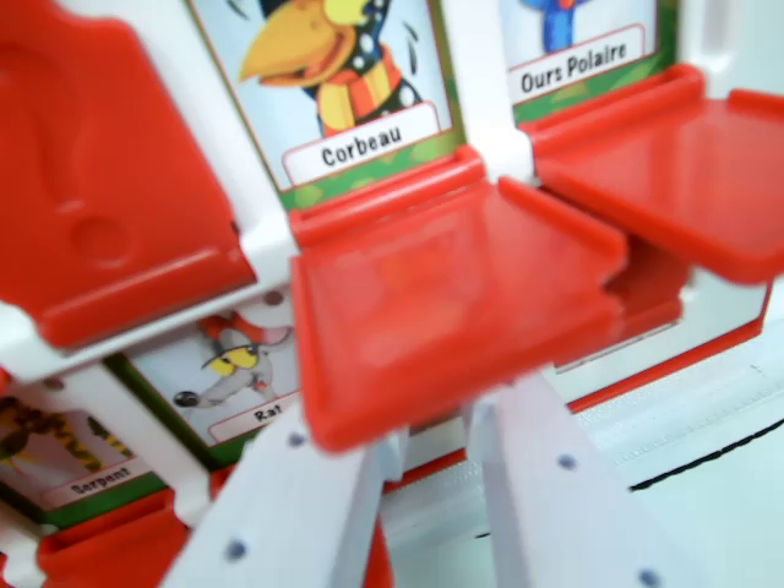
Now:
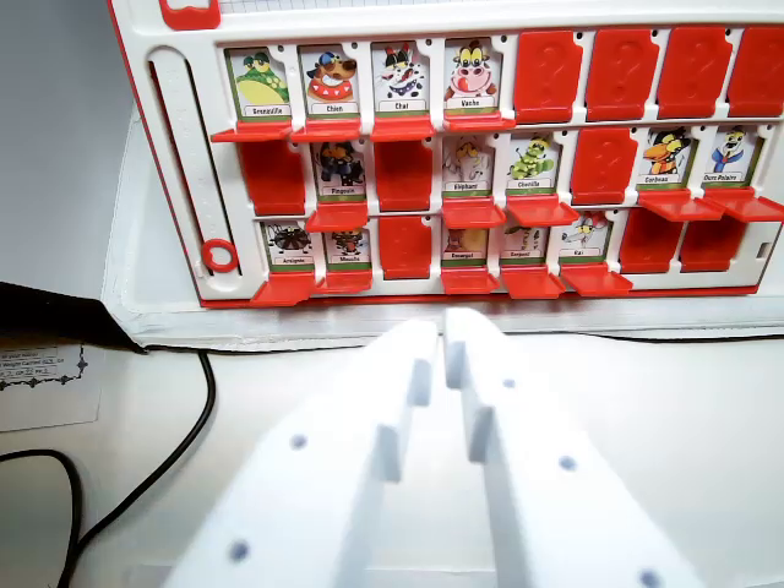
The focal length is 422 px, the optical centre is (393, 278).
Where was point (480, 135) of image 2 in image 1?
out of view
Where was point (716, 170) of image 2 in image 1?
[551, 47]
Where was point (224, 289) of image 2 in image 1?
out of view
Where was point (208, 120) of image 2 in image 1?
out of view
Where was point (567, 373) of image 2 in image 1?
out of view
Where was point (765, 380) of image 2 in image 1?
out of view
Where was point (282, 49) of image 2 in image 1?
out of view
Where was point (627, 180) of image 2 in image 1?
[216, 199]
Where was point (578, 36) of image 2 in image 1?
out of view
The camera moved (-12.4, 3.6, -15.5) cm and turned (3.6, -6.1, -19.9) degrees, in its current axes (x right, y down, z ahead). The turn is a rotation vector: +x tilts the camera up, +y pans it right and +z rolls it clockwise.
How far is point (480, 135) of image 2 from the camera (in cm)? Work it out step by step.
In image 1: out of view, so can't triangulate
Estimated depth: about 20.2 cm
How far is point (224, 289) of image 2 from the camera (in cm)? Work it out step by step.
In image 1: out of view, so can't triangulate
Estimated depth: about 23.7 cm
